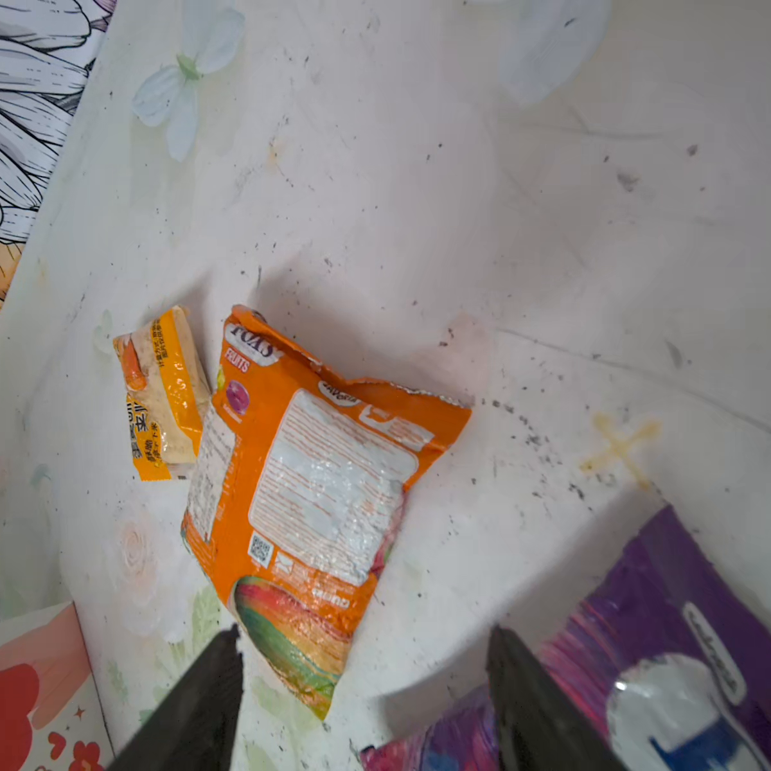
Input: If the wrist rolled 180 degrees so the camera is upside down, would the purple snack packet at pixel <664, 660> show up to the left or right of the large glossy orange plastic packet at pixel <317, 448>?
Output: Left.
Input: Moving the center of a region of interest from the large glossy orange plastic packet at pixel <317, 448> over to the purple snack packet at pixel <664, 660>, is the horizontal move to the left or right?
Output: Right.
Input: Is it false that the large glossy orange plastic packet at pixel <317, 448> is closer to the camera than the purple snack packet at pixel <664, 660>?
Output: Yes.
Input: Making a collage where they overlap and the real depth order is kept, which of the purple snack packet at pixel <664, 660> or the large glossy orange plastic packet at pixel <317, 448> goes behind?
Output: The large glossy orange plastic packet.
